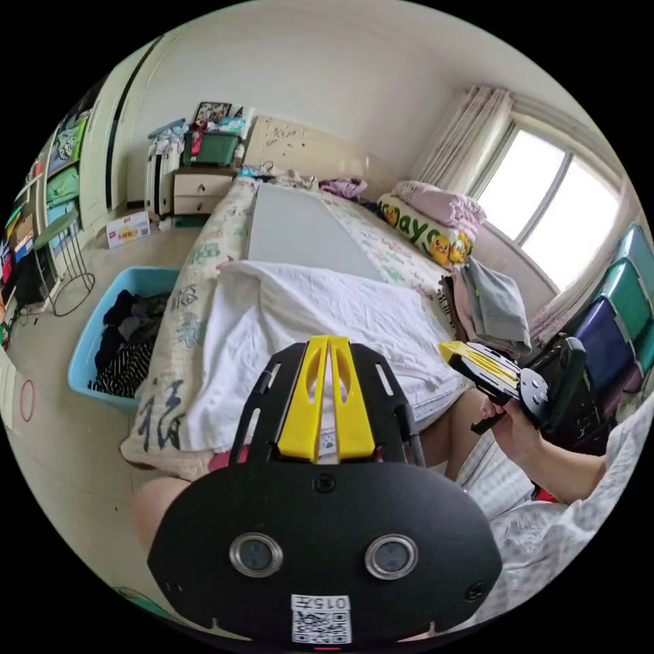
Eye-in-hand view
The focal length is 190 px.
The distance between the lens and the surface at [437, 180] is 149.1 centimeters.
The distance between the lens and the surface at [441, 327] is 63.4 centimeters.
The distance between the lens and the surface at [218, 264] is 42.4 centimeters.
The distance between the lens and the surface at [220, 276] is 38.5 centimeters.
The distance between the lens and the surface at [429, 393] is 38.9 centimeters.
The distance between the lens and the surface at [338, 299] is 44.0 centimeters.
